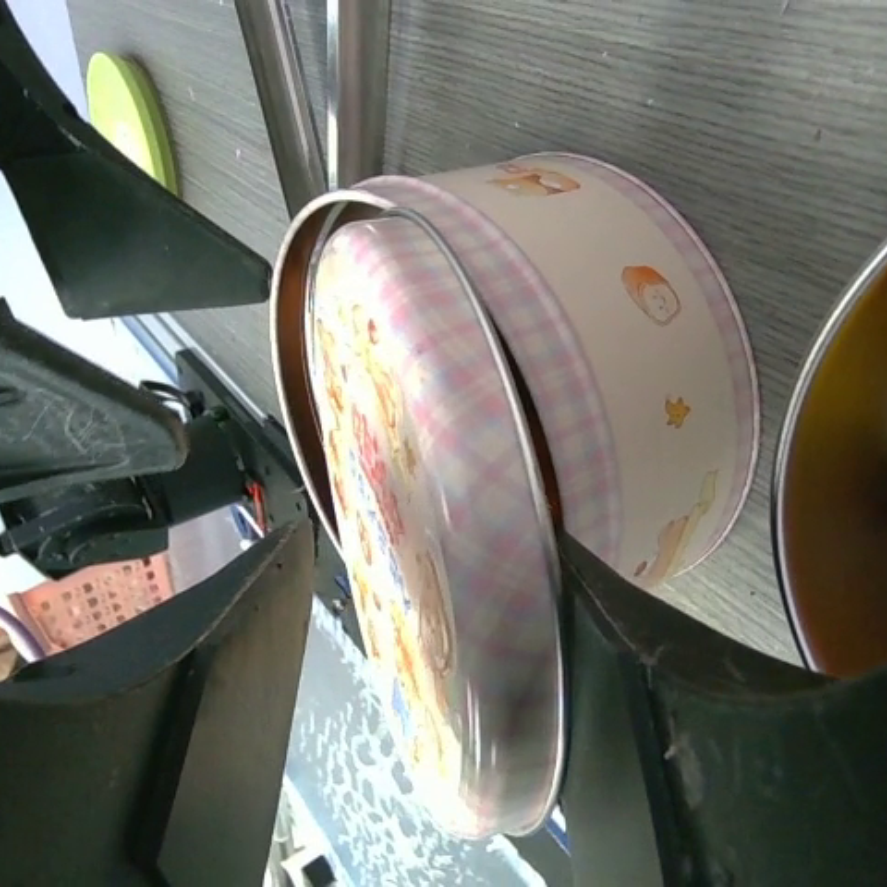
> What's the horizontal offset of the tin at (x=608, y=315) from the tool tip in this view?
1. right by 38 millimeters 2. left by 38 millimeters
1
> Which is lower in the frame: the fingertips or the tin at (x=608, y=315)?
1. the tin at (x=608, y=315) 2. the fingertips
2
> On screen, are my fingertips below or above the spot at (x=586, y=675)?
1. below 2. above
2
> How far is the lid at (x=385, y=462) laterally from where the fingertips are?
Left by 7 millimeters.
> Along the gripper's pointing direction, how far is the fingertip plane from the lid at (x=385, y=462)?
12 millimeters.
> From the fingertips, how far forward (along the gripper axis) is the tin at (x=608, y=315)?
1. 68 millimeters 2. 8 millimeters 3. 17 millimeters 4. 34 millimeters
4
